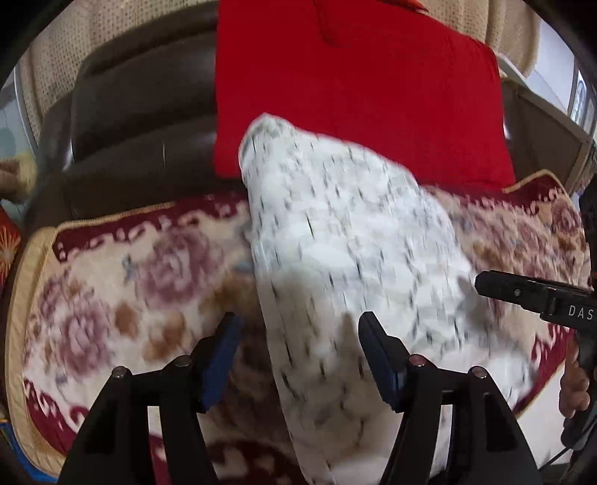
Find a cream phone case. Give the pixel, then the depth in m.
I can't see the cream phone case here.
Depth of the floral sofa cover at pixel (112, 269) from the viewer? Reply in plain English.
About 0.273 metres from the camera.
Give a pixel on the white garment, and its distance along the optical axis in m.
(347, 239), 0.177 metres
